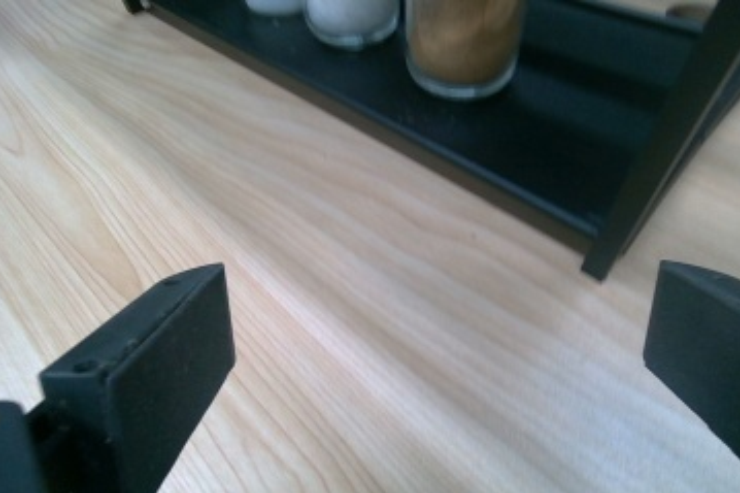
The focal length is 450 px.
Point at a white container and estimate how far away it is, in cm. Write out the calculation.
Pixel: (349, 23)
Edge pixels: (310, 24), (396, 24)
Span in pixels = 396 - 310 = 86 px
Real span ≈ 5.2 cm
Distance from the camera = focal length × real span / span in pixels = 450 × 5.2 / 86 = 27.2 cm
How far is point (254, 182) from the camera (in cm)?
22.5
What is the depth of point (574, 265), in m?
0.189
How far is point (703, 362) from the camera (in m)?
0.075
